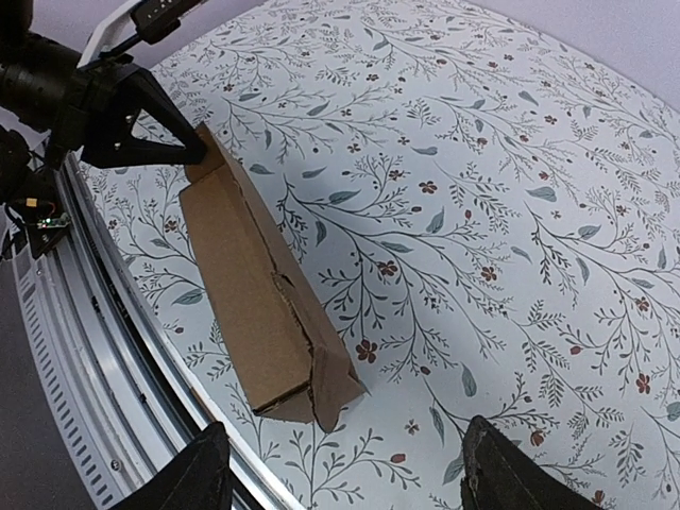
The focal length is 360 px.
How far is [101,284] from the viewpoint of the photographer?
34.3 centimetres

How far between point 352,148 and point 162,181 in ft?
0.759

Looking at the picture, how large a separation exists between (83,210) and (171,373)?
10.89 inches

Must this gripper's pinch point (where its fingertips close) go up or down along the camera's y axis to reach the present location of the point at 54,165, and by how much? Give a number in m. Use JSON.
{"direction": "up", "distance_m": 0.106}

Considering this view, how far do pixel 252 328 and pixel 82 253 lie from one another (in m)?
0.323

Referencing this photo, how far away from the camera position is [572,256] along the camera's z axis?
0.953 ft

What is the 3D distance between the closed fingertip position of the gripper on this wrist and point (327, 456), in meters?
0.178

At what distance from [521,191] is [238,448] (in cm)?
34.8

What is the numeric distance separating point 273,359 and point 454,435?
0.509 ft

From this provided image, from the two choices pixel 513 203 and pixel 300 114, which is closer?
pixel 513 203

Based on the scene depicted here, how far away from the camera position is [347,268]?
1.030 ft

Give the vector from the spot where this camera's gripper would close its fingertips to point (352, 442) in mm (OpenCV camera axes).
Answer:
(7, 88, 151)

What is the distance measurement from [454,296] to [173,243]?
0.278 meters

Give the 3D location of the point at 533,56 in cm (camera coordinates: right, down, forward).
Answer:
(29.2, -29.8, 44.2)

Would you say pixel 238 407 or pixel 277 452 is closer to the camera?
pixel 277 452

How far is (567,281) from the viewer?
28.1 centimetres

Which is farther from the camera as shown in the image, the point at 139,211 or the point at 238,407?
the point at 139,211

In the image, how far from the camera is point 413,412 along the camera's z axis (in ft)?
0.820

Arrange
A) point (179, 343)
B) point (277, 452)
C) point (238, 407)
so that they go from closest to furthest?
1. point (277, 452)
2. point (238, 407)
3. point (179, 343)

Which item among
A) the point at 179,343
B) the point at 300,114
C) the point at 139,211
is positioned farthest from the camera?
the point at 300,114

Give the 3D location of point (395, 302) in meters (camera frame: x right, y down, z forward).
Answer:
(0.044, 0.040, 0.294)

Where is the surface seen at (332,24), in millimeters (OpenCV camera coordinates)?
(-16, -387, 532)

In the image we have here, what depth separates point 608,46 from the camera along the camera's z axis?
1.326ft

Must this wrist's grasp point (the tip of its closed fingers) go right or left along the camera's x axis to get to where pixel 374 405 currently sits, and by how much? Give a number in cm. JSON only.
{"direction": "right", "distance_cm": 2.4}

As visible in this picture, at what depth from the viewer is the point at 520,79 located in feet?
1.367

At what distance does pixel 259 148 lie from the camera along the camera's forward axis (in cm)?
39.9

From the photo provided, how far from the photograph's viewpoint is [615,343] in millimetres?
246
